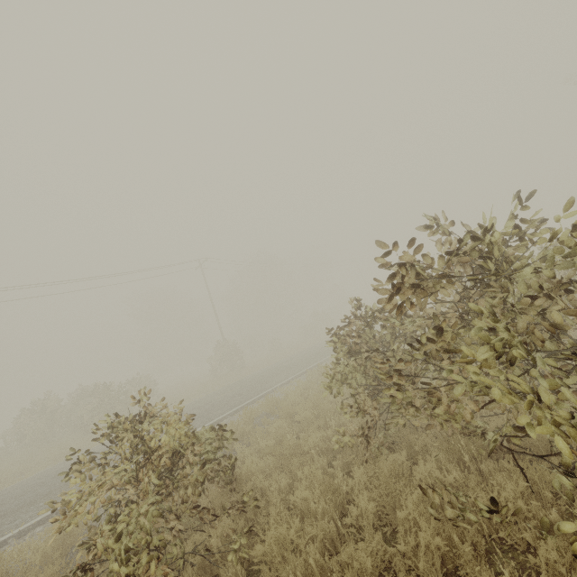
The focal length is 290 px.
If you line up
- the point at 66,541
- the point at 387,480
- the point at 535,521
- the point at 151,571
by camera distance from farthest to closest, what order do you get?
1. the point at 66,541
2. the point at 387,480
3. the point at 151,571
4. the point at 535,521

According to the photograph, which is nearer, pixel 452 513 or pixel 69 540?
pixel 452 513

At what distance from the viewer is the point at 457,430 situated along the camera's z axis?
467cm

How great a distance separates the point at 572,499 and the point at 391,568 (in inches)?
82.3

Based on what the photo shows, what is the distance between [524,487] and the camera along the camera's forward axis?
10.6 ft

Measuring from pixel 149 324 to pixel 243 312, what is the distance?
16531 millimetres

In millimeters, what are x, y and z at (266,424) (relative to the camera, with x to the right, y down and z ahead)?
(-741, 4552, 9680)

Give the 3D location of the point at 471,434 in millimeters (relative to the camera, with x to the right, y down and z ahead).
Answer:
(2924, 2332, 4621)

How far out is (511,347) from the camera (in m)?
2.52

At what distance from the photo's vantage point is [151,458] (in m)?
4.05

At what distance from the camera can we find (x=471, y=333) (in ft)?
8.18

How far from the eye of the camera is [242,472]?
19.2ft

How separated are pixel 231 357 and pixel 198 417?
15.8 metres

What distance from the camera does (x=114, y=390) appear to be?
64.9ft

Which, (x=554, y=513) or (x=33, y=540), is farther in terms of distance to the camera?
(x=33, y=540)

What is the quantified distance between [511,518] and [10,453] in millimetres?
31447

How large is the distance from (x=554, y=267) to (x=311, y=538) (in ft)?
14.6

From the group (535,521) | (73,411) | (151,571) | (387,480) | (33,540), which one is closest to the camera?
(535,521)

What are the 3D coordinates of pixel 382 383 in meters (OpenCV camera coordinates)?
(1.77, 1.79, 5.43)

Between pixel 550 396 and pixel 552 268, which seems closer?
pixel 550 396

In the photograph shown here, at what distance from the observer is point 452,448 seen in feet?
14.7
